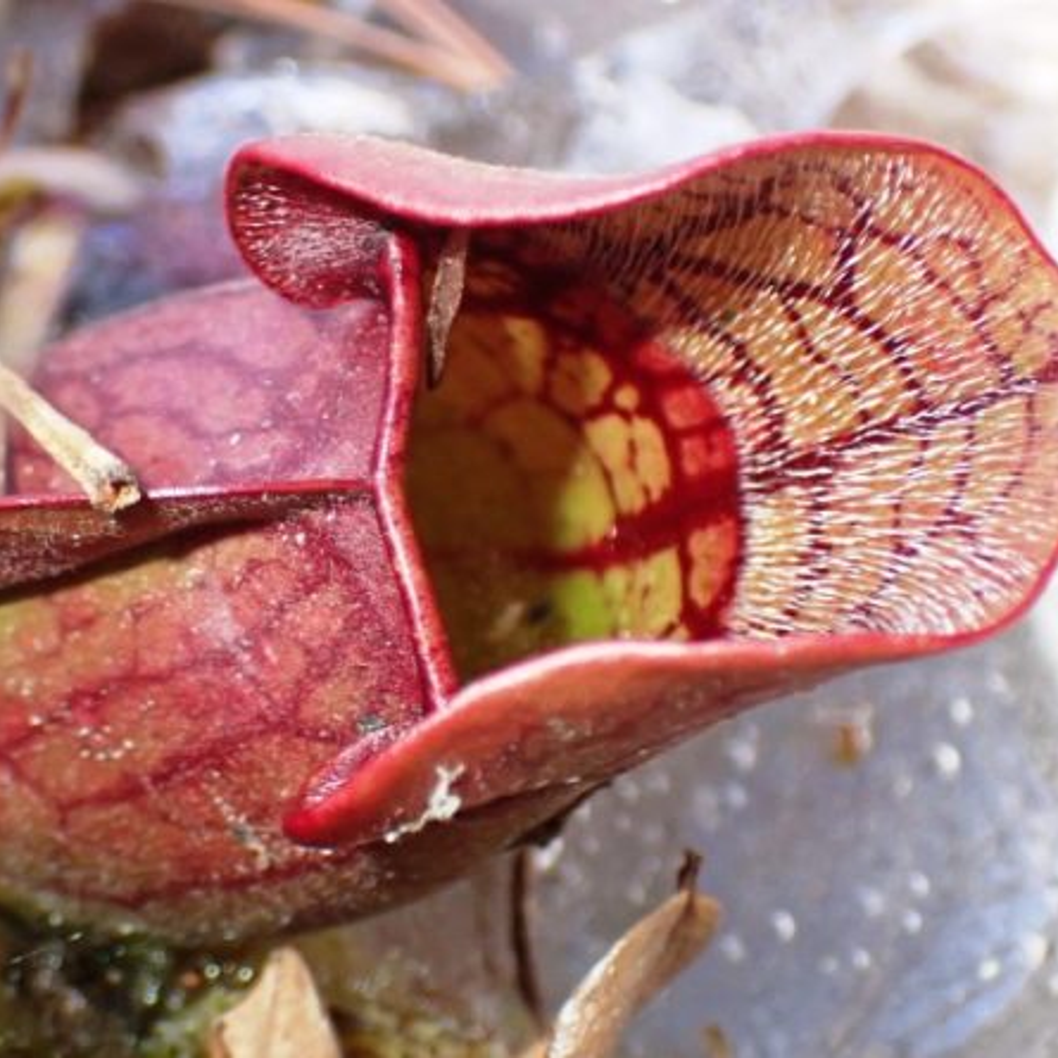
1. What's the range from the camera to the pitcher mouth opening near 567,476? Measure in inches.
7.4 in
2. How far is pixel 208,752 from me, looking through this camera? Measure in inches.
6.6 in
3. Estimate, in the real 3D scene, the distance from the pitcher mouth opening near 567,476 to pixel 355,476. Measure in inches.
1.4 in
4. What's the depth of pixel 355,476 in this frame? Measure in inches.
6.2 in
5. Is pixel 849,210 at less than 10 in from the camera?
Yes
6. If I'm looking through this camera, how far away is pixel 296,647? Measure in inches.
6.4 in
